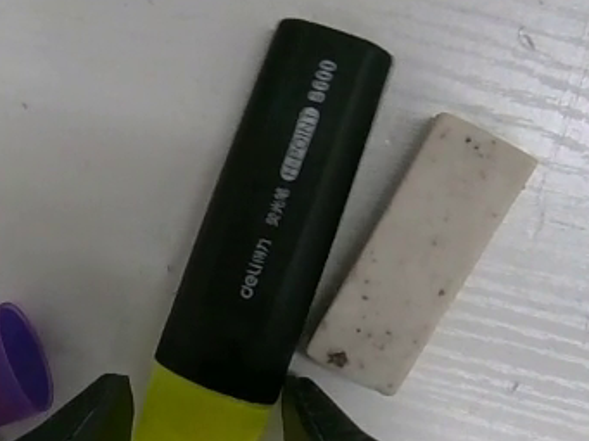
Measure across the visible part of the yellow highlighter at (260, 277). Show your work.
Physical size ≈ 2.6 cm
Edges: (192, 253), (313, 296)
Size in pixels = sqrt((313 - 192)^2 + (296 - 253)^2) = 128 px
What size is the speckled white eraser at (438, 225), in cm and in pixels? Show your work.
Physical size ≈ 5.4 cm
Edges: (351, 379), (490, 134)
Size in pixels = sqrt((490 - 351)^2 + (379 - 134)^2) = 282 px
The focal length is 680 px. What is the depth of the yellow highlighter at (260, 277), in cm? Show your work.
Distance = focal length * physical size / size in pixels = 680 * 2.6 / 128 = 13.8 cm
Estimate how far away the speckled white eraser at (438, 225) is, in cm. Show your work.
Distance = focal length * physical size / size in pixels = 680 * 5.4 / 282 = 13.0 cm
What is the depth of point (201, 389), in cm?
13.8
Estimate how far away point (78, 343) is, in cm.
15.7
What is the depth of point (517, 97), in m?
0.13
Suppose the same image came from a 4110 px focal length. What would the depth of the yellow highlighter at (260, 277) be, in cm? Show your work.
Distance = focal length * physical size / size in pixels = 4110 * 2.6 / 128 = 83.5 cm
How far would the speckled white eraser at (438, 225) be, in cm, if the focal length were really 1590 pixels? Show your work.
Distance = focal length * physical size / size in pixels = 1590 * 5.4 / 282 = 30.4 cm
